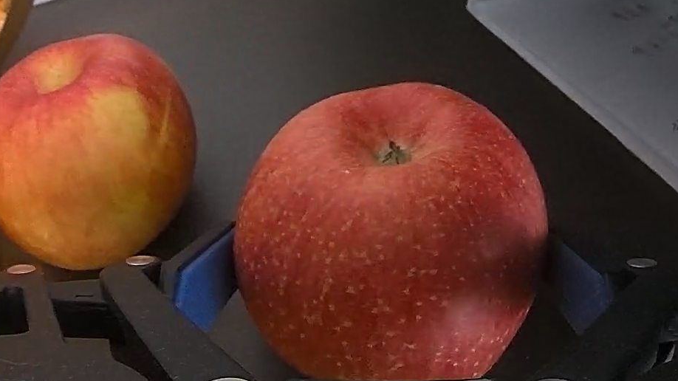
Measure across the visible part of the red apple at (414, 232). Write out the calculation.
True size ~ 6.7 cm
Edges: (235, 232), (546, 232)
Apparent size = 546 - 235 = 311 px
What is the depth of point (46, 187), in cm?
13.5
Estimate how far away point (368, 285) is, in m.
0.103
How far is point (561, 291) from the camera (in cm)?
10.7
